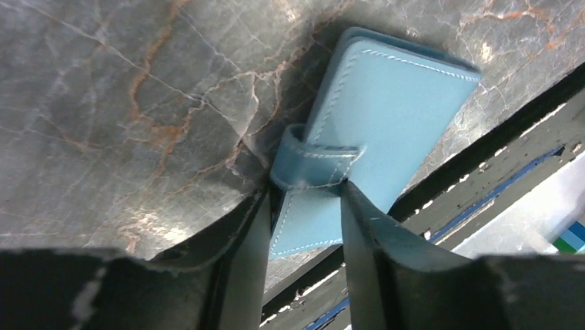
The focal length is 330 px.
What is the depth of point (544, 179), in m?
0.323
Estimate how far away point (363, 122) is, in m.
0.124
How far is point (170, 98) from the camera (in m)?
0.105
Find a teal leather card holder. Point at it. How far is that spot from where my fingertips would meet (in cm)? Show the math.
Where the fingertips would meet: pixel (305, 187), depth ≈ 14.9 cm
Teal leather card holder: pixel (396, 87), depth ≈ 12.0 cm
Forward = object depth - fingertip depth = 12.0 - 14.9 = -2.9 cm
Right of the fingertips ≈ 3.3 cm
Down from the fingertips ≈ -3.9 cm
Distance = sqrt(forward^2 + right^2 + down^2) = sqrt((-2.9)^2 + 3.3^2 + (-3.9)^2) = 5.9 cm
